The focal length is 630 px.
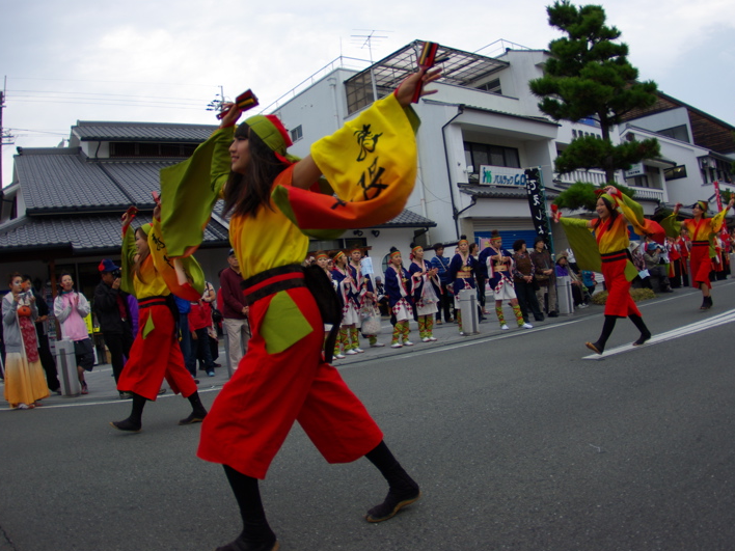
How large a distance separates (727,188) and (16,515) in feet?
160

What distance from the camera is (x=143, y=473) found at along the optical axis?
420 cm

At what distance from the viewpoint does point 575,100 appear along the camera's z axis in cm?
1738

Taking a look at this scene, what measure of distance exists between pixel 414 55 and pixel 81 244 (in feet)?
44.7

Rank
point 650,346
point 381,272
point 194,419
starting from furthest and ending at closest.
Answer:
1. point 381,272
2. point 650,346
3. point 194,419

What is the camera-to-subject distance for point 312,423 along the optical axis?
287 centimetres

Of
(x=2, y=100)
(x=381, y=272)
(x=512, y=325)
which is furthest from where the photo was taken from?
(x=2, y=100)

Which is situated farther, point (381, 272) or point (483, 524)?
point (381, 272)

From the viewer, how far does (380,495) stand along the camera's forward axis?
3267mm

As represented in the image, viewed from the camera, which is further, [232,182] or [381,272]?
[381,272]

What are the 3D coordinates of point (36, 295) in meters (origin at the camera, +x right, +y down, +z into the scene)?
(-5.24, 0.31, 10.08)

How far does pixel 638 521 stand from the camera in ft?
8.58

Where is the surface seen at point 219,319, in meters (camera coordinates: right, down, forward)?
(-3.03, 0.90, 12.94)

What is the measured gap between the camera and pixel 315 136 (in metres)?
26.7

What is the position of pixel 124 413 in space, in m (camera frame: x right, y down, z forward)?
(-2.77, 1.57, 7.20)

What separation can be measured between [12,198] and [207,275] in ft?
31.8

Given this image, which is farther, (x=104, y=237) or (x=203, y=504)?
(x=104, y=237)

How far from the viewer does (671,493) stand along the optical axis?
2.88 meters

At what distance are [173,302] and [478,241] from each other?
62.3ft

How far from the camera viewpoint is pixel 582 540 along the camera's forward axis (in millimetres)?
2488

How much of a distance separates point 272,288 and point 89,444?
362cm

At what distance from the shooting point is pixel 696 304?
1257 centimetres

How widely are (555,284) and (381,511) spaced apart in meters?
12.4
